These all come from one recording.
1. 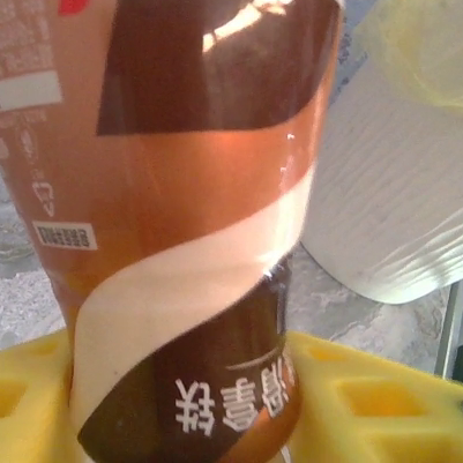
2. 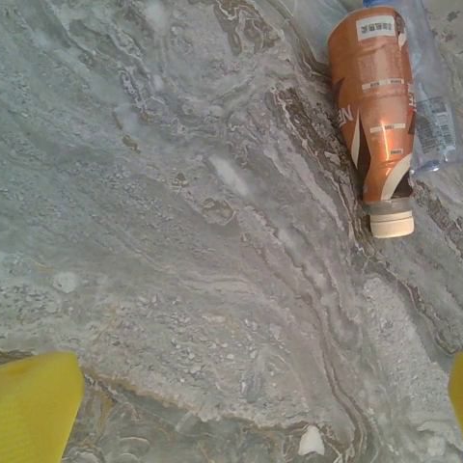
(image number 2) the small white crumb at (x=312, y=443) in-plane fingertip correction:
1.2in right, 6.1in down
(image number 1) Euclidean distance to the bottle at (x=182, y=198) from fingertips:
2.0in
